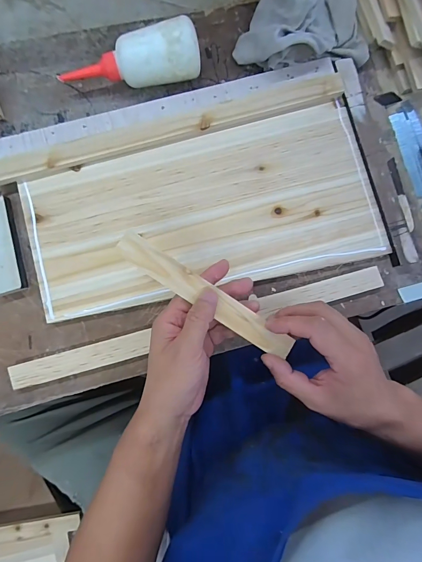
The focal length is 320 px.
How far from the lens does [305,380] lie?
1.015 feet

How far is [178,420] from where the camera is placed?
30.6cm

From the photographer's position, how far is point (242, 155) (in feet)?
1.33

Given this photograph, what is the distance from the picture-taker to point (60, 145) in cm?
38.3

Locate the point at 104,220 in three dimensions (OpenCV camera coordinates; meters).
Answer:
(-0.130, -0.074, 0.389)

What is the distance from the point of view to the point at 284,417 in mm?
420

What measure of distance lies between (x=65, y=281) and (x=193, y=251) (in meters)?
0.15

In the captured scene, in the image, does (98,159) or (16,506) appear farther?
(16,506)

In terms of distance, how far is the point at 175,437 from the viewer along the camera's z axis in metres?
0.31

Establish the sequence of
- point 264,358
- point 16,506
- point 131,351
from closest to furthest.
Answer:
1. point 264,358
2. point 131,351
3. point 16,506

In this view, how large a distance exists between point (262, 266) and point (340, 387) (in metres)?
0.16

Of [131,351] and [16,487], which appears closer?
[131,351]

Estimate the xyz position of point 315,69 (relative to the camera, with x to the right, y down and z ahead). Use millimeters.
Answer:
(138, -279, 421)

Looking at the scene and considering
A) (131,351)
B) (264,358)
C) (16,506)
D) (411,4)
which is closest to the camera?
(264,358)

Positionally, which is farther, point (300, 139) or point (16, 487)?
point (16, 487)

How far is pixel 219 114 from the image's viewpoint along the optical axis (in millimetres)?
401

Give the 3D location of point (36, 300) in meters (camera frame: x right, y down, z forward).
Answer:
(-0.205, 0.023, 0.375)

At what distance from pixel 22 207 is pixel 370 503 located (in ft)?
1.55

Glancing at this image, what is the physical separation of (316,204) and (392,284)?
0.14 m

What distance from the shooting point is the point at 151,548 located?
1.064 feet

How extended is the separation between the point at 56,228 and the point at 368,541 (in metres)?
0.42

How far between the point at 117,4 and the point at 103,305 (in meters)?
0.41

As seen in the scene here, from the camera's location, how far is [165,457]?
1.021 ft
